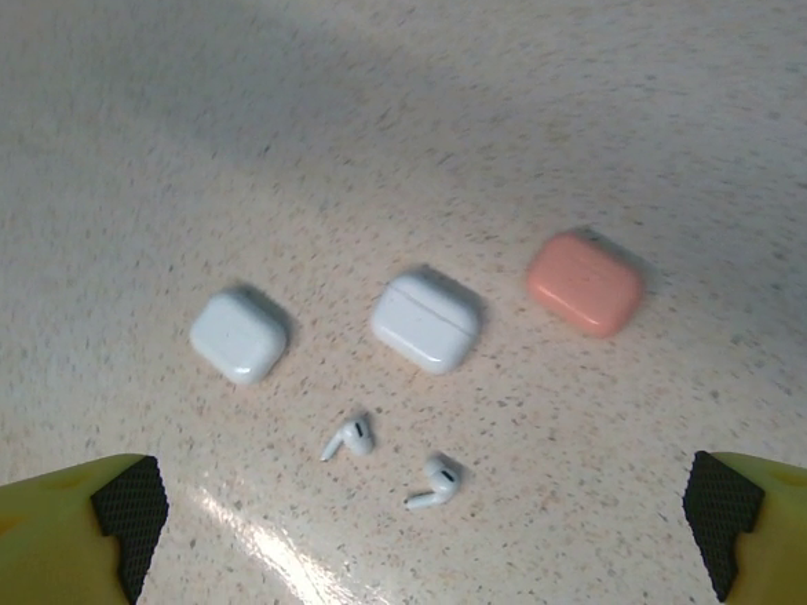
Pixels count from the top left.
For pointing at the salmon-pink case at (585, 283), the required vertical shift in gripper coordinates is down.
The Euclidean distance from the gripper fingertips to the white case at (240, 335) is 10.0 inches.
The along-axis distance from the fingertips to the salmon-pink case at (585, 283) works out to 7.4 inches.
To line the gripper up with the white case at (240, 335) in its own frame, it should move 4.2 inches left and 4.0 inches down.
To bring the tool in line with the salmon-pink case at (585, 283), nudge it right.
